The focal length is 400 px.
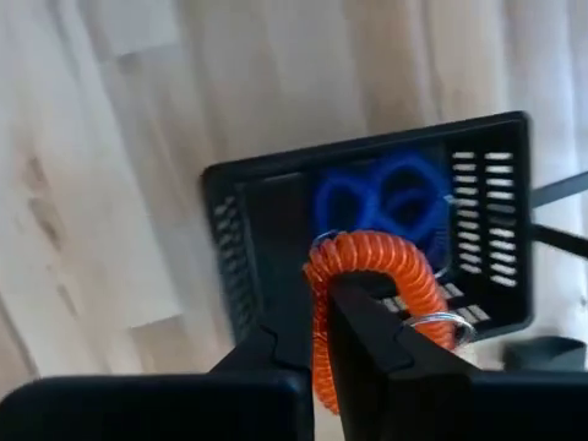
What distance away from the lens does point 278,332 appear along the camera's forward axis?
71mm

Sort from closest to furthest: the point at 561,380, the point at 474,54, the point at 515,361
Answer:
the point at 561,380 → the point at 474,54 → the point at 515,361

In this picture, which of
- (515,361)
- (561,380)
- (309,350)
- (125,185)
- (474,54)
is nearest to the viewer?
(561,380)

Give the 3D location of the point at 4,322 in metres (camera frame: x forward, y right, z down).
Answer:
(0.214, -0.160, 0.056)

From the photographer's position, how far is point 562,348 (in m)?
0.282

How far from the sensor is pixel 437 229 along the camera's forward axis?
0.232 metres

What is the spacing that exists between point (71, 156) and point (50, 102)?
0.028 meters

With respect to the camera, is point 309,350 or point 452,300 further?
point 452,300

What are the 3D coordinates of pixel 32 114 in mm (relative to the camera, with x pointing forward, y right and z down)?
(195, -132, -53)

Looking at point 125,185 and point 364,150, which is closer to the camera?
point 364,150

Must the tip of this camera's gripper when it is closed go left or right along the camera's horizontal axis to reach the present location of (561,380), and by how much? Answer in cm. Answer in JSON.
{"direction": "right", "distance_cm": 1.6}

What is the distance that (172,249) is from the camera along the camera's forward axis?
22.3 centimetres

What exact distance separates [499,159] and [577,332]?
0.172 metres

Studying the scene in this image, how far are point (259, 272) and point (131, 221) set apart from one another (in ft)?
0.252

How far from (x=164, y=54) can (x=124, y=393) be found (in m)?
0.201

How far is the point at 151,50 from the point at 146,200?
77 mm

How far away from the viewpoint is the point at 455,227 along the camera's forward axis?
0.242 meters

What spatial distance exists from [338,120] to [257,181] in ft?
0.188

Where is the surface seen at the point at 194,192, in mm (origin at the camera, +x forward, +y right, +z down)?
(219, -55, -15)

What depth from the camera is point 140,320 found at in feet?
0.749

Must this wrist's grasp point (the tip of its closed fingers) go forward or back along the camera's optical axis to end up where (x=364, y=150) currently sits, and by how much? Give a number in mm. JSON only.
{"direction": "forward", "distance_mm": 69}

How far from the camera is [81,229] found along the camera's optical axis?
0.212 meters

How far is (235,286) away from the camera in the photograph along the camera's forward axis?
0.183 metres

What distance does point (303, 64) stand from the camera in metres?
0.215

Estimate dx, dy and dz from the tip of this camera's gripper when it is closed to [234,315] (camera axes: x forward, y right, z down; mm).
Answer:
(73, -36, 25)

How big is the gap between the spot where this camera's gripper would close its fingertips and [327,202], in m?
0.120
